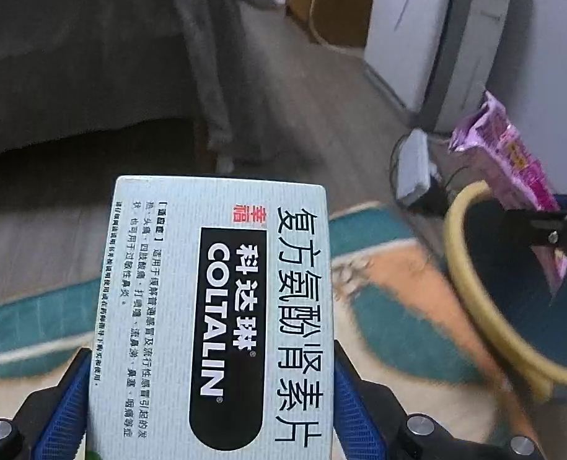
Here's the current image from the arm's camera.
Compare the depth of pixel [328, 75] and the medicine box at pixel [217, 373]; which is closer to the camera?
The medicine box at pixel [217, 373]
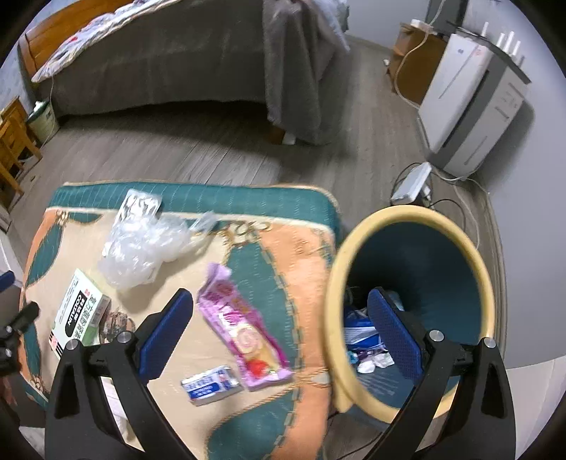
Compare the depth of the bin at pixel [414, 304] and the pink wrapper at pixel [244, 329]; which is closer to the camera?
The pink wrapper
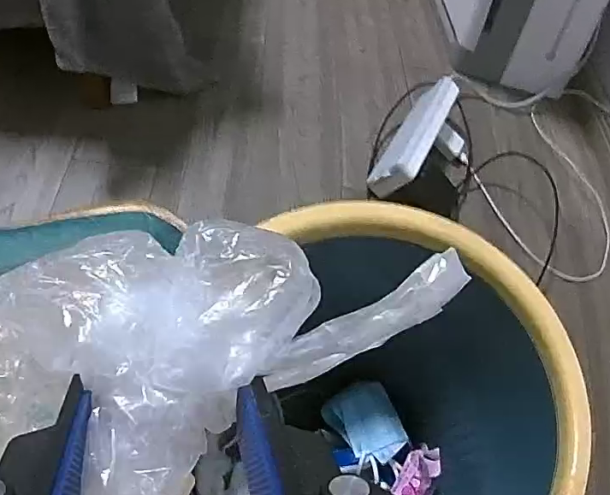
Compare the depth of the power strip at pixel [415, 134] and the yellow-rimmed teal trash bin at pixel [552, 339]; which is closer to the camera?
The yellow-rimmed teal trash bin
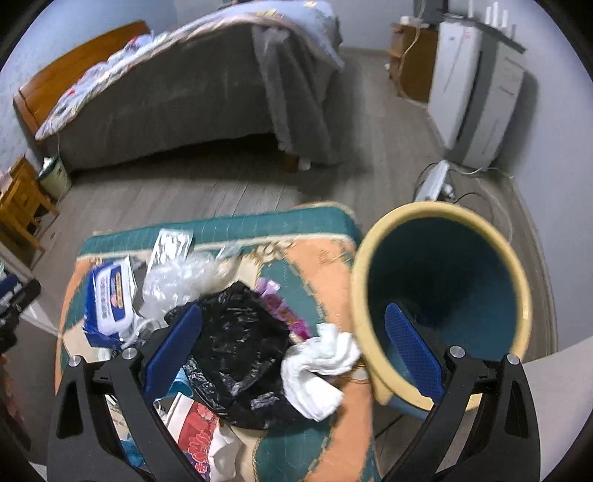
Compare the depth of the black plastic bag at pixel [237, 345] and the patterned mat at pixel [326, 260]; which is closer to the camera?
The black plastic bag
